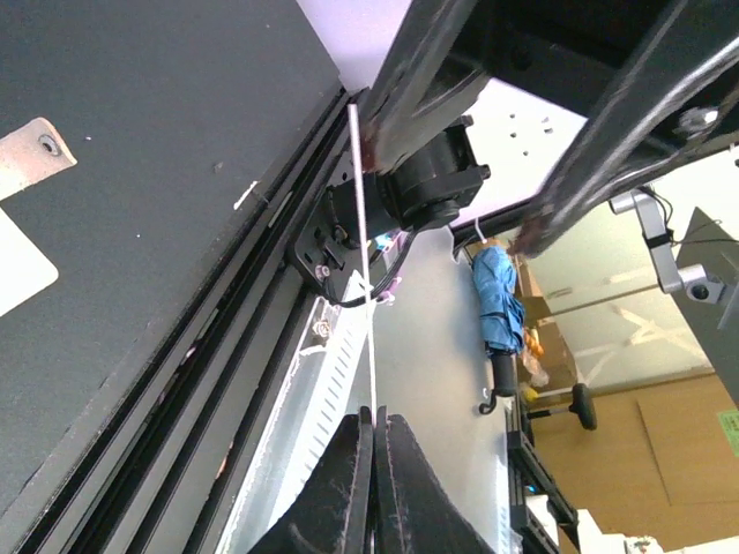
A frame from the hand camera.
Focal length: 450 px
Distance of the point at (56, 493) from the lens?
19.1 centimeters

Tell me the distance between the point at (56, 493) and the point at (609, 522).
389.6 centimeters

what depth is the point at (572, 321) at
368.7 centimeters

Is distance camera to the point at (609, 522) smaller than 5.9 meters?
yep

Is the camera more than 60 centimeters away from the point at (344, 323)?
nope

